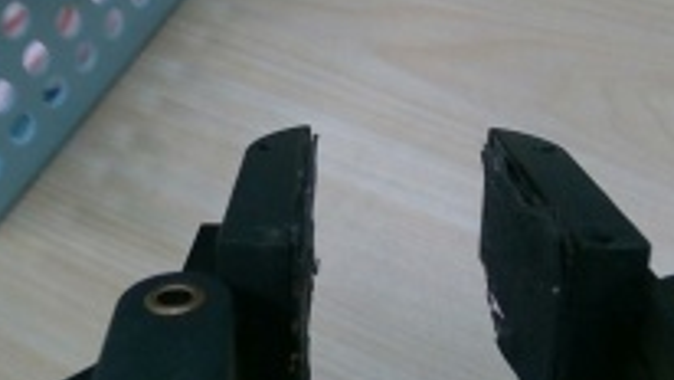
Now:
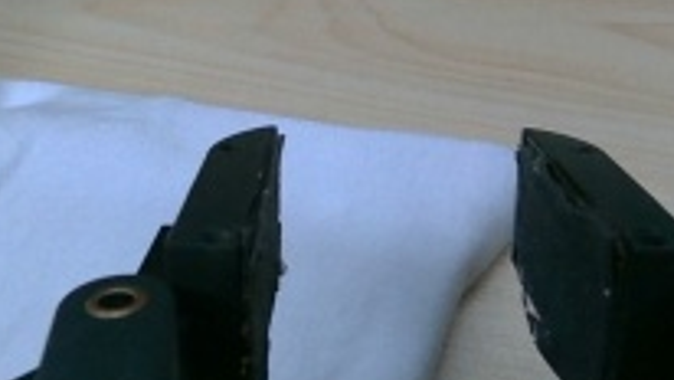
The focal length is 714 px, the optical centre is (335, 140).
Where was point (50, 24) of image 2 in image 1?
[347, 64]
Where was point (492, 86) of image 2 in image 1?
out of view
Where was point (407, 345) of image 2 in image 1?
out of view
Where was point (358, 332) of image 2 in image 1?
out of view
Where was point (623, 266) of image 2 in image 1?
on the gripper
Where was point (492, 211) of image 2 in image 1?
out of view
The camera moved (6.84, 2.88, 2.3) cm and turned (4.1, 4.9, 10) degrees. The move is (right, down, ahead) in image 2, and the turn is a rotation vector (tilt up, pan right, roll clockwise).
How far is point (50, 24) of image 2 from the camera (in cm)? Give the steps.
Same point in image 1: (347, 64)
Lens distortion: small
Without the rotation = (347, 64) rotated by (-4.1, -4.9, -10) degrees = (277, 119)
Parallax in x = 277 - 50 = 227 px
Pixels from centre = 277 - 335 = -58 px
Depth = (focal length · move right - pixels from centre · move ahead) / parallax = (714 · 6.84 - (-58) · 2.3) / 227 = (4883.76 - (-133.4)) / 227 = 5017.16 / 227 = 22.1 cm
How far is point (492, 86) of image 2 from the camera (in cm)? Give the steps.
Same point in image 1: out of view, so can't triangulate
Depth ≈ 19.0 cm
